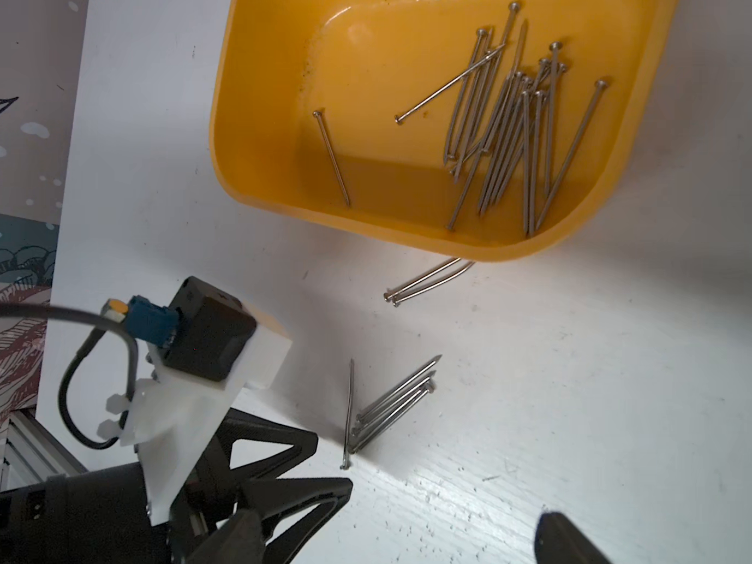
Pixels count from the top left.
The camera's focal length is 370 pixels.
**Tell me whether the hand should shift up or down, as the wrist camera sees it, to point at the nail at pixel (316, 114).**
Up.

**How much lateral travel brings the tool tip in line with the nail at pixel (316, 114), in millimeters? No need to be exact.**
Left by 62 millimetres.

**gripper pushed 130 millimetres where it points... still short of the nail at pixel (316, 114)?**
Yes.

